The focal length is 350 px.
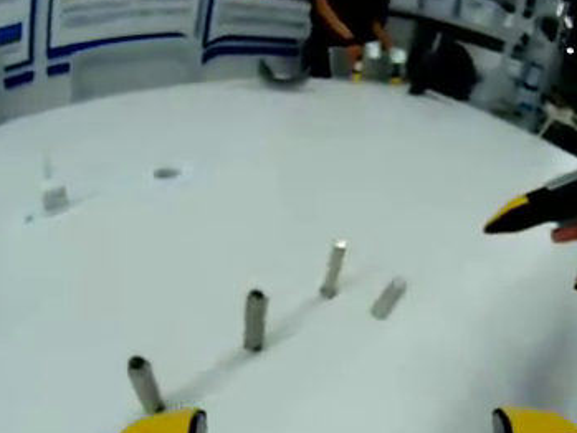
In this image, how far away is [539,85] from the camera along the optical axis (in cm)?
267.6

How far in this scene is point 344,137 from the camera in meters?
0.723

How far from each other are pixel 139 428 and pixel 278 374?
0.175 metres

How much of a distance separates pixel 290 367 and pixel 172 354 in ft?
0.301

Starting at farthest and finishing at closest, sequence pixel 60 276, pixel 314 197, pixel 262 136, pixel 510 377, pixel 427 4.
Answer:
1. pixel 427 4
2. pixel 262 136
3. pixel 314 197
4. pixel 60 276
5. pixel 510 377

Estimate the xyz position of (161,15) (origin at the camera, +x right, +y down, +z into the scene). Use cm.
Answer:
(-80.1, -120.0, 176.2)

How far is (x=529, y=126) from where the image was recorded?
9.102 ft

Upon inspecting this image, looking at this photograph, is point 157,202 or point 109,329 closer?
point 109,329

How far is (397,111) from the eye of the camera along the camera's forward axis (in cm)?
105.6

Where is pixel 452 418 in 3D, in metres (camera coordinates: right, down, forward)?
(0.120, 0.153, 0.212)

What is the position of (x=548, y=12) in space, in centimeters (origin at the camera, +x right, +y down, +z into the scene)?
(207.3, -184.1, 199.9)

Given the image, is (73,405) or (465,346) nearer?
(73,405)

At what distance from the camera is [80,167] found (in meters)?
0.488

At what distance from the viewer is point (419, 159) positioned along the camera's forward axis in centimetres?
68.2

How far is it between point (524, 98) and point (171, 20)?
127.11 inches

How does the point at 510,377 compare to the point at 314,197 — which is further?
the point at 314,197

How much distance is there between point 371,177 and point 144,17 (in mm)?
1888

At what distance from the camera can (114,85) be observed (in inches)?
35.18

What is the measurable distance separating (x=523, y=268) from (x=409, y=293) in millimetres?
204

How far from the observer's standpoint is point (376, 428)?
0.206 meters

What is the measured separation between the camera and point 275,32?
2334mm

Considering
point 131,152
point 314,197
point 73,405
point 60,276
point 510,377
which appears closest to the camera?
point 73,405

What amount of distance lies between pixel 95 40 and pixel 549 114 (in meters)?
5.337
